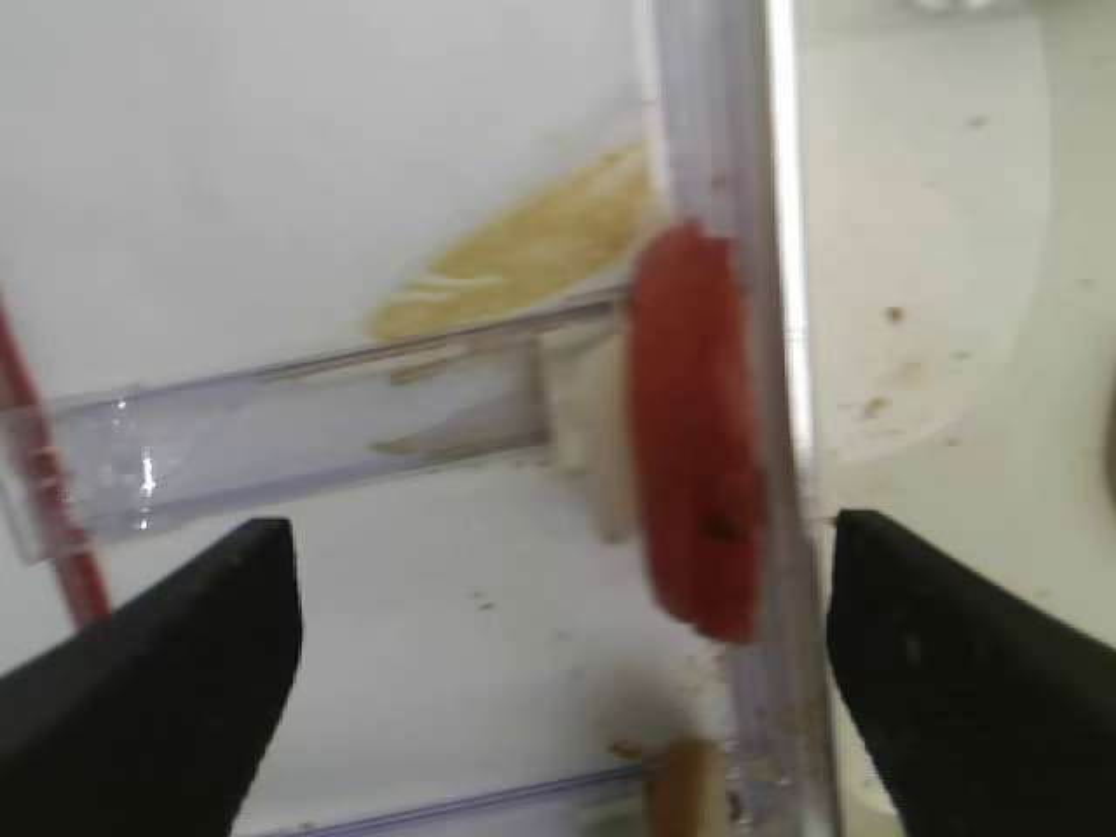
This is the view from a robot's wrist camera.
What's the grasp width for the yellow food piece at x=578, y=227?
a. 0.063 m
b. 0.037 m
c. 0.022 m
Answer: c
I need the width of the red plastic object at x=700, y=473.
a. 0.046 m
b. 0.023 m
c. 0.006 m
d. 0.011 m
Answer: b
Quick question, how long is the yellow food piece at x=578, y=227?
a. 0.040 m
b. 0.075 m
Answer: b
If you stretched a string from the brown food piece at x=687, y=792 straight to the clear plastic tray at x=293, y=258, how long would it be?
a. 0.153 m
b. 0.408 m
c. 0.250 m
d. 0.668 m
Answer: a
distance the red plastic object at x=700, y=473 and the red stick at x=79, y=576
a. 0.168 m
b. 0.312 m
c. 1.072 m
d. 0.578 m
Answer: a
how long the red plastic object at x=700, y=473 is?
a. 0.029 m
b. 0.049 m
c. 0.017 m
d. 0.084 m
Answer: d
